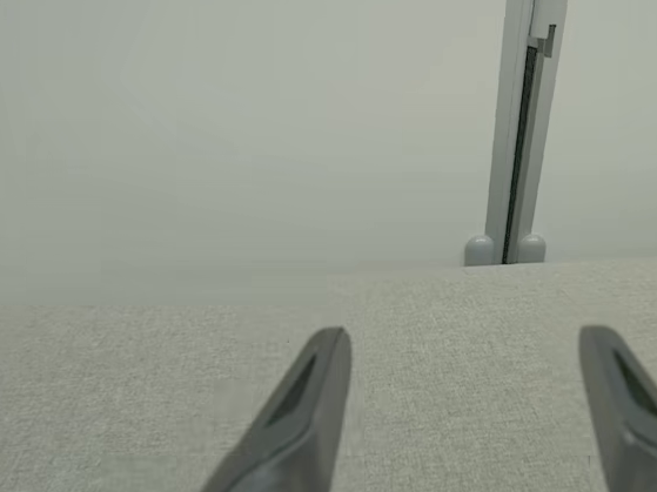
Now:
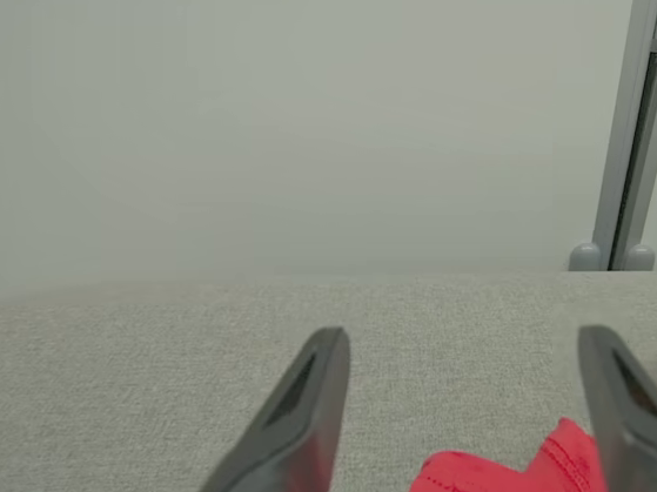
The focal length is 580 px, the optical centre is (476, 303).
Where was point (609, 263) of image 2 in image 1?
[503, 255]
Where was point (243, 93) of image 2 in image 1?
[110, 95]
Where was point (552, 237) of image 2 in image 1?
[441, 233]
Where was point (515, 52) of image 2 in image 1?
[394, 50]
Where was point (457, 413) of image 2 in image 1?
hidden
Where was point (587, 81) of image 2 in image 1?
[467, 78]
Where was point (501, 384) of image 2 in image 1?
[369, 387]
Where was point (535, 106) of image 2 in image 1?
[418, 103]
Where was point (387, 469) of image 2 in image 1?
hidden
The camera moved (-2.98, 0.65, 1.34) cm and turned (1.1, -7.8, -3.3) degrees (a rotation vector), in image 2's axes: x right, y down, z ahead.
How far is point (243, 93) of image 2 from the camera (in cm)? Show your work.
Match in image 1: (110, 95)
Lens distortion: too large to triangulate
Depth by eye ≈ 63.8 cm
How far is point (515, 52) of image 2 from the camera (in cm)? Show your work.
Match in image 1: (394, 50)
Lens distortion: small
Without the rotation = (394, 50) rotated by (-1.1, 7.8, 3.3) degrees = (488, 63)
Disparity in x = 488 - 515 = -27 px
Pixels from centre = 488 - 476 = 12 px
Depth = (focal length · move right - pixels from centre · move ahead) / disparity = (580 · (-2.98) - 12 · 1.34) / (-27) = (-1728.4 - 16.08) / (-27) = -1744.48 / (-27) = 64.6 cm
